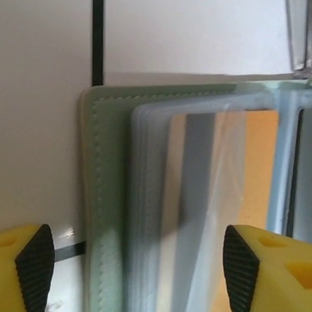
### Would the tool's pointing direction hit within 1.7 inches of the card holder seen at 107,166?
Yep.

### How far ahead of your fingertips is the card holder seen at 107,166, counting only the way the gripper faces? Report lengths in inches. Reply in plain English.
The fingertips would come level with the card holder seen at 107,166 after a forward move of 0.6 inches.

